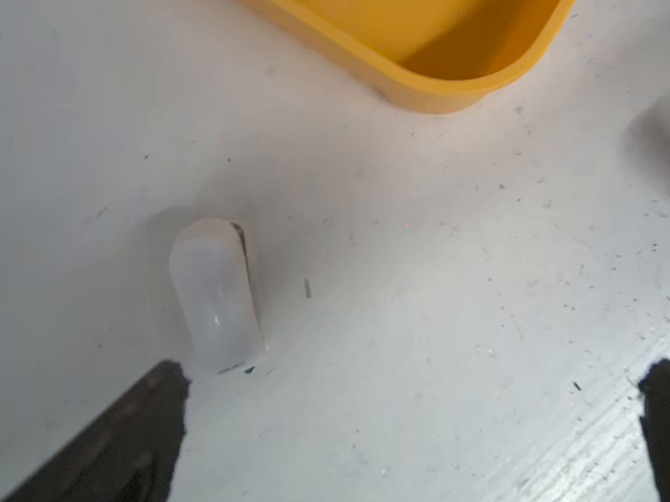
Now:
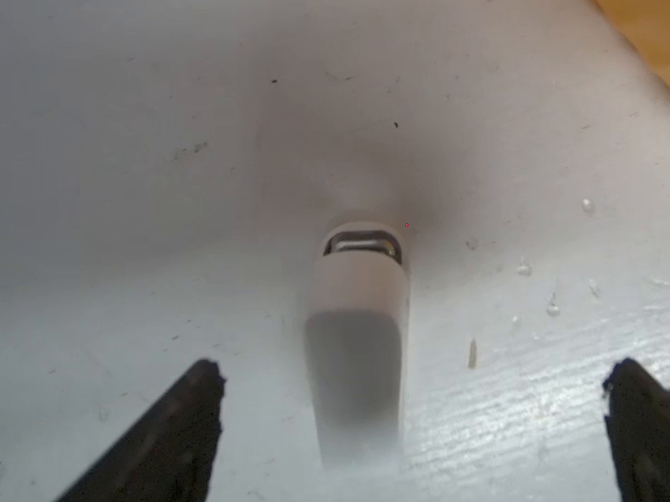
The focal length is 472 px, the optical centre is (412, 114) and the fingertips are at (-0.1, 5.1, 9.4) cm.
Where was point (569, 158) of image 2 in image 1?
[339, 148]
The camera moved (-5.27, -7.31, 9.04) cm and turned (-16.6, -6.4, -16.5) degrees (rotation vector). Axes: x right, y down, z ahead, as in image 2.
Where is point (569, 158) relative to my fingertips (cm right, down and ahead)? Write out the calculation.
In image 1: (339, 148)
Lens distortion: small
Corrected for the turn = (339, 148) rotated by (16.6, 6.4, 16.5) degrees = (404, -3)
Parallax in x = 404 - 569 = -165 px
Pixels from centre = 404 - 412 = -8 px
Depth = (focal length × move right - pixels from centre × move ahead) / parallax = (472 × (-5.27) - (-8) × 9.04) / (-165) = (-2487.44 - (-72.32)) / (-165) = -2415.12 / (-165) = 14.6 cm
Right of the camera = (x - centre x) × depth / focal length = (569 - 412) × 14.6 / 472 = 4.9 cm
Down from the camera = (y - centre y) × depth / focal length = (158 - 114) × 14.6 / 472 = 1.4 cm
From the fingertips = (right, down, depth) - fingertips = (4.9, 1.4, 14.6) - (-0.1, 5.1, 9.4) = (5.0, -3.7, 5.2) cm
Would the fingertips close on that exact spot? no
